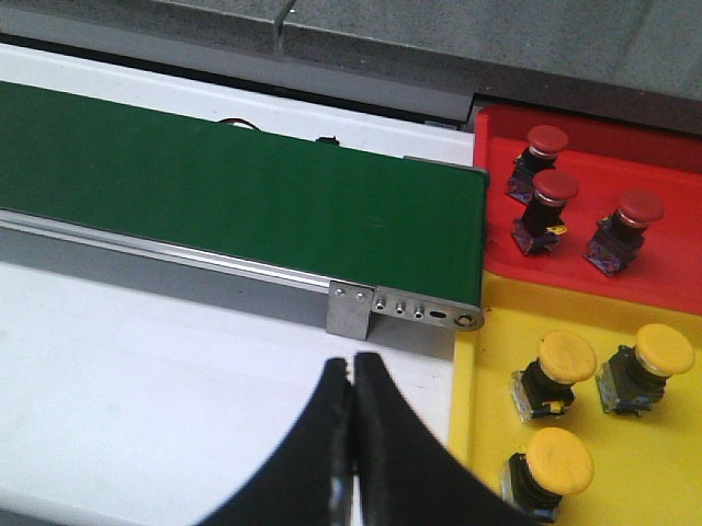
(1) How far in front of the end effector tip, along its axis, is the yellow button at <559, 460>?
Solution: 0.151 m.
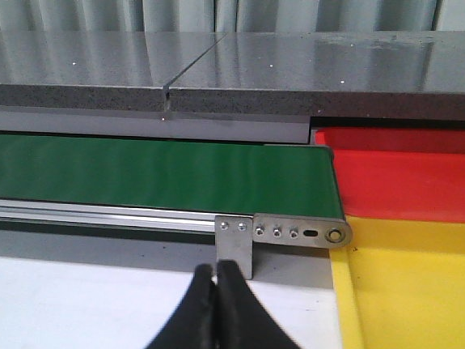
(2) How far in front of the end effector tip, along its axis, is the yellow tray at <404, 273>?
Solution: 0.220 m.
